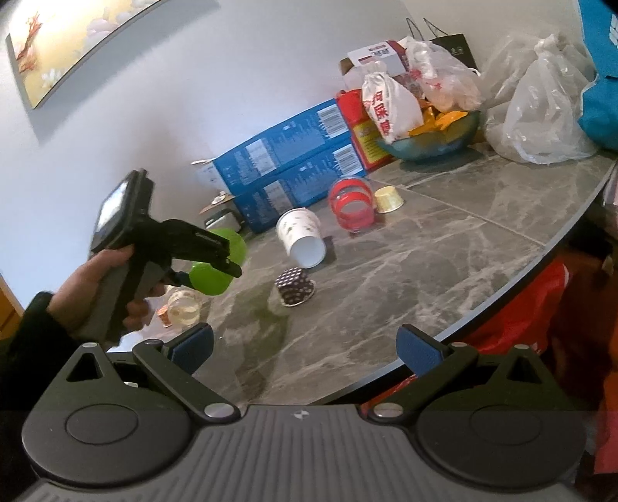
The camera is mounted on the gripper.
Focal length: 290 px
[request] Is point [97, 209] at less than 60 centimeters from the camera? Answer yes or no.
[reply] no
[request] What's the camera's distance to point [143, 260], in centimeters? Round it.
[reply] Estimated at 27 centimeters.
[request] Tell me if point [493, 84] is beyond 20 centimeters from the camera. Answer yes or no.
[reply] yes
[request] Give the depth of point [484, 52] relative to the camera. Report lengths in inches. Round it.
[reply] Point [484, 52] sits about 23 inches away.
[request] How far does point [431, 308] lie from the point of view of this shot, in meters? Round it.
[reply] Maybe 0.24 meters.
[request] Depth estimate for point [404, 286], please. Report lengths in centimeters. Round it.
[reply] Depth: 28 centimeters.
